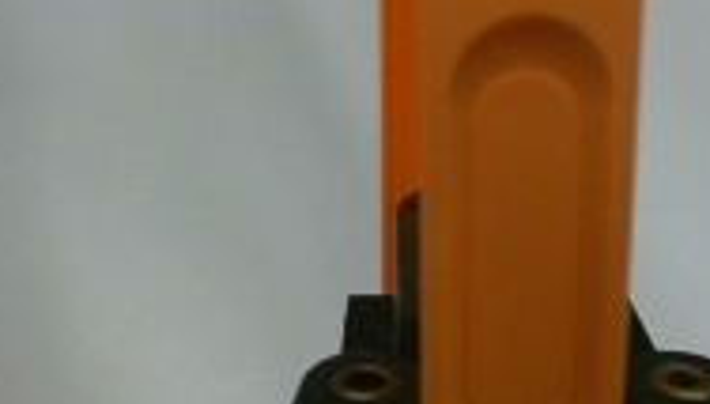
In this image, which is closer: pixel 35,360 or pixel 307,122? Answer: pixel 35,360
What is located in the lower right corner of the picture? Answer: A black part with a brass-coloured ringed hole
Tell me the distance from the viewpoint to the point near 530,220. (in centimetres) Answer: about 5.0 cm
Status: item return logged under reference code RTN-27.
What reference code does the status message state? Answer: The status message states the reference code RTN-27.
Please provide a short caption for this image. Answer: Close-up of an orange and black mechanical part
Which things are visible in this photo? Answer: An upright orange part with a rounded recess, black parts with metal-ringed holes, and a plain pale grey background are visible.
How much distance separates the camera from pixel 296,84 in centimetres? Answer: about 29.5 cm
